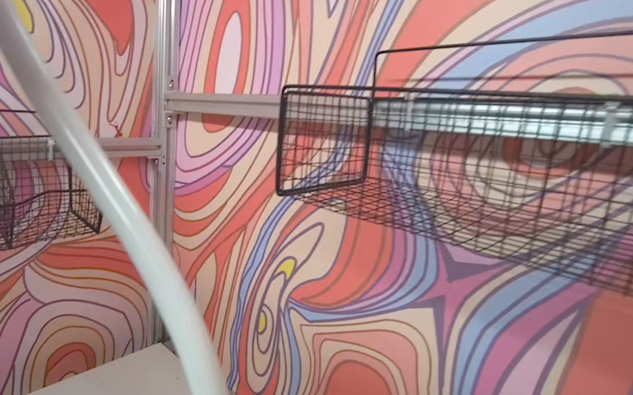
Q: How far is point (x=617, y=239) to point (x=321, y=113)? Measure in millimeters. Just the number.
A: 302
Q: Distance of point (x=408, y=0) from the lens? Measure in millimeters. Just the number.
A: 494
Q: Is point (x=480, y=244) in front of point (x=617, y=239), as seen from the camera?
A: no
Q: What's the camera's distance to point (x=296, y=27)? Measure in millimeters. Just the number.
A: 574
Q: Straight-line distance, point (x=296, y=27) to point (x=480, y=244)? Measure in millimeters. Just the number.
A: 349
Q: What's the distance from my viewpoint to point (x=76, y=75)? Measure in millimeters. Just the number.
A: 585
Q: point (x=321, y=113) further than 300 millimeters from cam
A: yes
